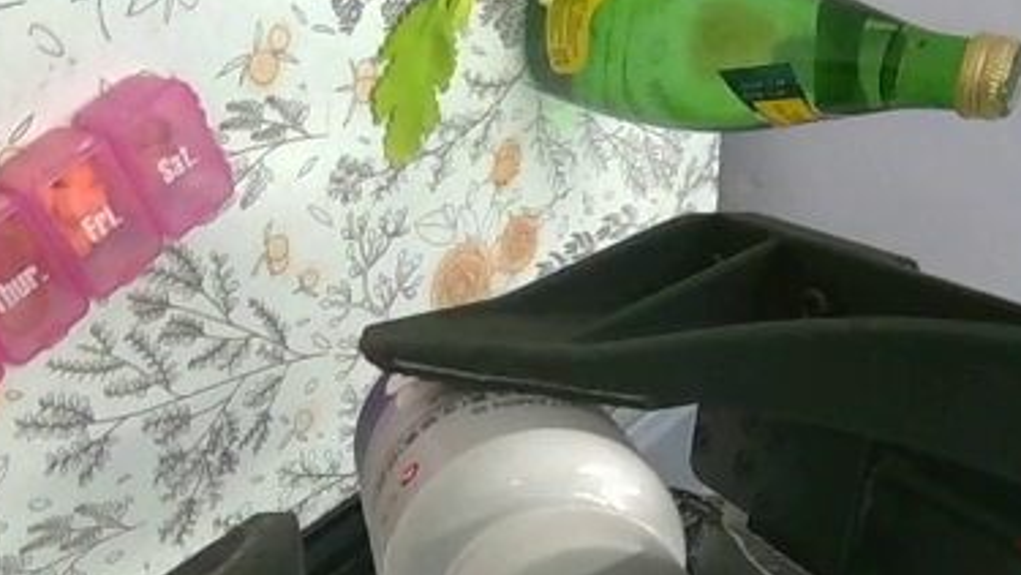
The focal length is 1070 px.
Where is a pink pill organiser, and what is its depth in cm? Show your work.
Pixel: (151, 121)
Edge pixels: (115, 85), (219, 212)
Size in the image = √((219 - 115)² + (212 - 85)²) = 164 px
Actual size ≈ 4.4 cm
Depth = focal length × actual size / size in the image = 1070 × 4.4 / 164 = 28.7 cm
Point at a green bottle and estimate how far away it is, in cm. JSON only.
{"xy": [657, 36], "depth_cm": 40.0}
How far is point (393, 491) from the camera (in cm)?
17.4
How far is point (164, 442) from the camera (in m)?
0.352
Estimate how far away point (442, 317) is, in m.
0.195
